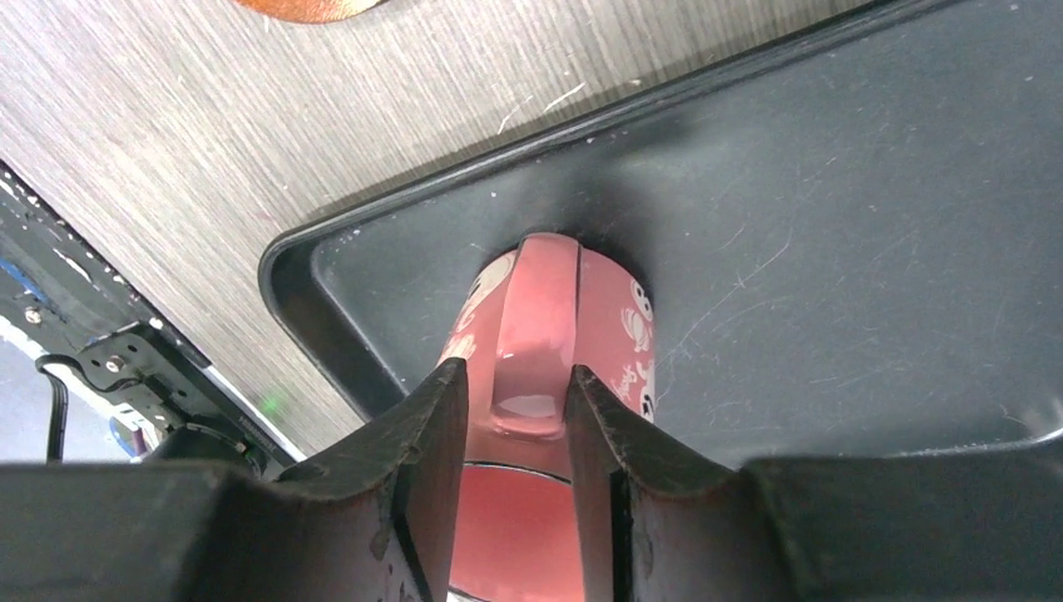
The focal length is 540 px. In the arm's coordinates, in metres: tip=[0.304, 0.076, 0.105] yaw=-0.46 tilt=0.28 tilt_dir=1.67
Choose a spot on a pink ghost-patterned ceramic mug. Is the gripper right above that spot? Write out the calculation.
Pink ghost-patterned ceramic mug: at (555, 314)
Spot straight below the gripper: (523, 333)
Error right in the picture ≈ 0.008 m
Error up in the picture ≈ -0.001 m
Picture right, in the arm's axes = (cos(yaw), sin(yaw)) = (cos(-0.46), sin(-0.46)) = (0.896, -0.444)
Picture up, in the arm's axes = (-sin(yaw), cos(yaw)) = (0.444, 0.896)
Move = error right × picture right + error up × picture up = 0.008 × (0.896, -0.444) + (-0.001) × (0.444, 0.896) = (0.007, -0.004) m
New position = tip + move = (0.304, 0.076) + (0.007, -0.004) = (0.311, 0.072) m
Length of the move = √(0.007² + (-0.004)²) = 0.008 m
Lined up (within 0.02 m)? 0.008 < 0.02, so yes
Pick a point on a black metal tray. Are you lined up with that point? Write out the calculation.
Black metal tray: at (821, 187)
Spot straight below the gripper: (523, 333)
Error right in the picture ≈ 0.100 m
Error up in the picture ≈ 0.021 m
Picture right, in the arm's axes = (cos(yaw), sin(yaw)) = (cos(-0.46), sin(-0.46)) = (0.896, -0.444)
Picture up, in the arm's axes = (-sin(yaw), cos(yaw)) = (0.444, 0.896)
Move = error right × picture right + error up × picture up = 0.100 × (0.896, -0.444) + 0.021 × (0.444, 0.896) = (0.099, -0.026) m
New position = tip + move = (0.304, 0.076) + (0.099, -0.026) = (0.403, 0.050) m
Length of the move = √(0.099² + (-0.026)²) = 0.102 m
Lined up (within 0.02 m)? 0.102 ≥ 0.02, so no
